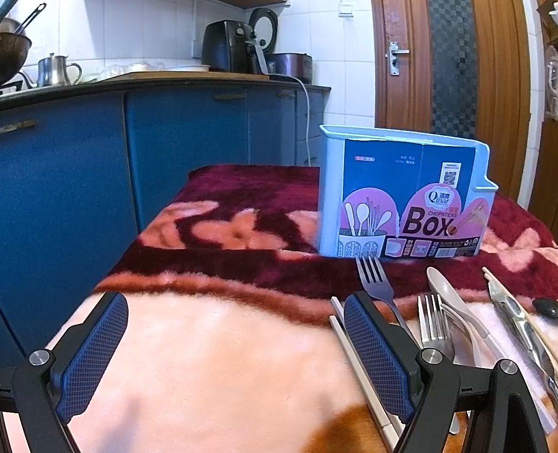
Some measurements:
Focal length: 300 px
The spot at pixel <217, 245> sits 0.315 m from the camera.
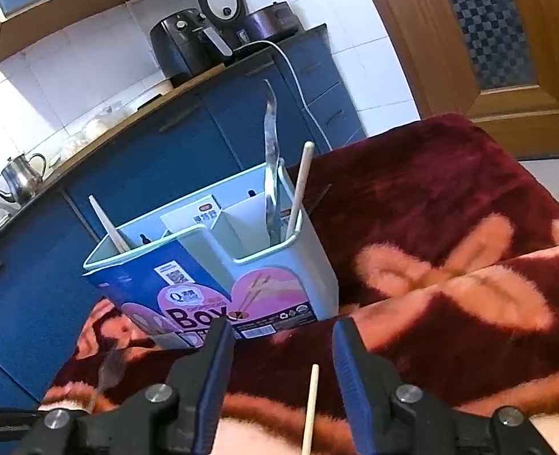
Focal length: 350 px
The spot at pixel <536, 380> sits 0.134 m from the camera.
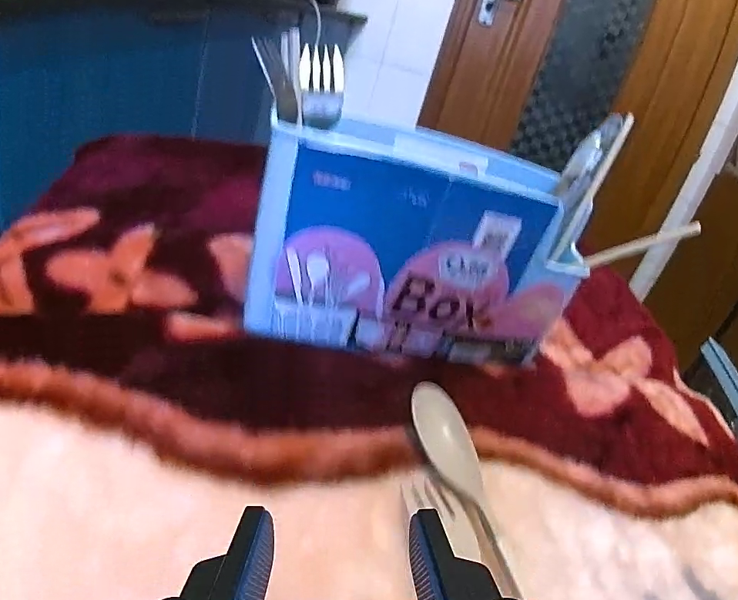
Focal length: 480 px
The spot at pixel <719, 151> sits 1.163 m from the camera.
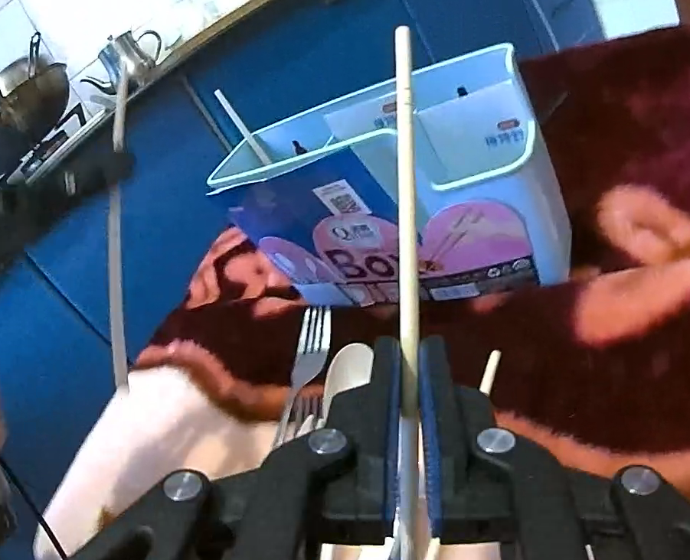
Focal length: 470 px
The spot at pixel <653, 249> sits 0.221 m from the camera.
